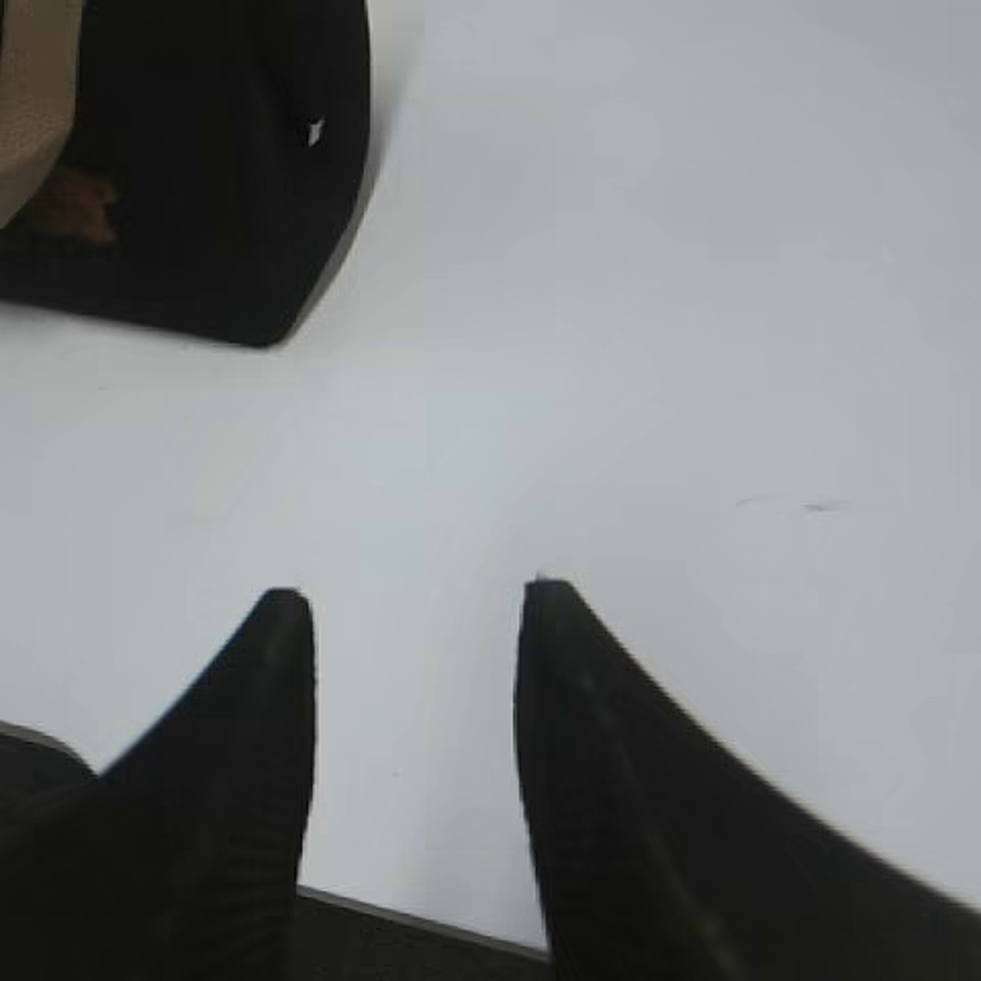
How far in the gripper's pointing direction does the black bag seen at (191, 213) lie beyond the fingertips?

30.6 cm

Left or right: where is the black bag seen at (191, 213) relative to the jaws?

Left

